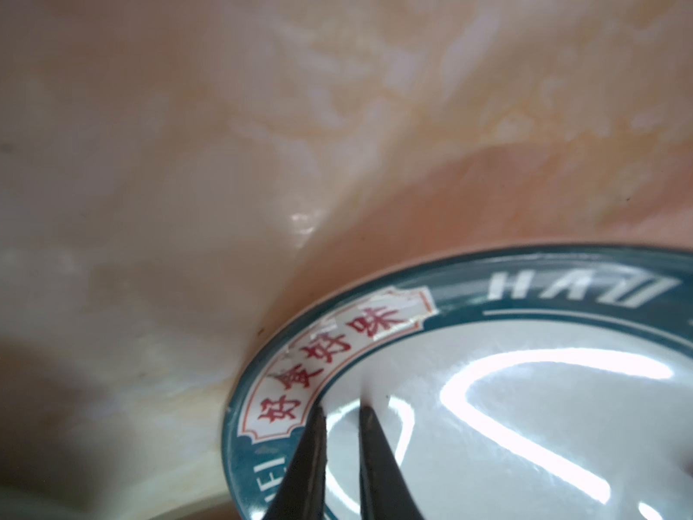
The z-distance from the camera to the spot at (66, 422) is 6.5 centimeters.
